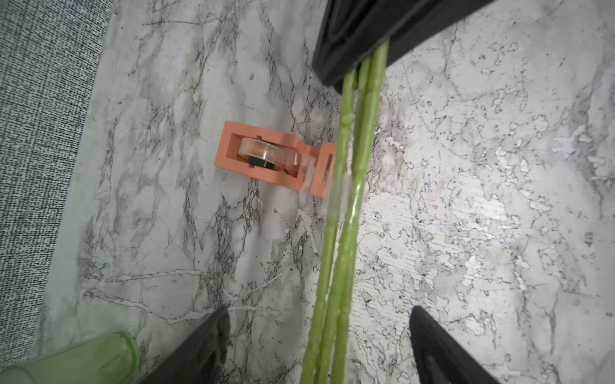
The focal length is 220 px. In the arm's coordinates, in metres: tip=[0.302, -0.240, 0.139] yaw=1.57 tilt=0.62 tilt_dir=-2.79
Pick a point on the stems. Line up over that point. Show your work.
Stems: pixel (340, 267)
Going straight down, the gripper lands at: (314, 317)
Gap right in the picture ≈ 0.014 m
Gap up in the picture ≈ 0.024 m
Picture right, in the arm's axes = (cos(yaw), sin(yaw)) = (cos(1.57), sin(1.57)) = (0.001, 1.000)
Picture up, in the arm's axes = (-sin(yaw), cos(yaw)) = (-1.000, 0.001)
Move = gap right * picture right + gap up * picture up = 0.014 * (0.001, 1.000) + 0.024 * (-1.000, 0.001) = (-0.024, 0.014) m
Target = tip + move = (0.302, -0.240) + (-0.024, 0.014) = (0.278, -0.226) m
Distance to move = sqrt((-0.024)^2 + 0.014^2) = 0.028 m
Lined up before moving (within 0.02 m)? 0.028 >= 0.02, so no
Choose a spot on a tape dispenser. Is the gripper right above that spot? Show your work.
Tape dispenser: pixel (266, 156)
Going straight down, the gripper lands at: (314, 317)
Gap right in the picture ≈ -0.058 m
Gap up in the picture ≈ 0.092 m
Picture right, in the arm's axes = (cos(yaw), sin(yaw)) = (cos(1.57), sin(1.57)) = (0.001, 1.000)
Picture up, in the arm's axes = (-sin(yaw), cos(yaw)) = (-1.000, 0.001)
Move = gap right * picture right + gap up * picture up = -0.058 * (0.001, 1.000) + 0.092 * (-1.000, 0.001) = (-0.092, -0.058) m
Target = tip + move = (0.302, -0.240) + (-0.092, -0.058) = (0.210, -0.298) m
Distance to move = sqrt((-0.092)^2 + (-0.058)^2) = 0.109 m
Lined up (within 0.02 m)? 0.109 >= 0.02, so no
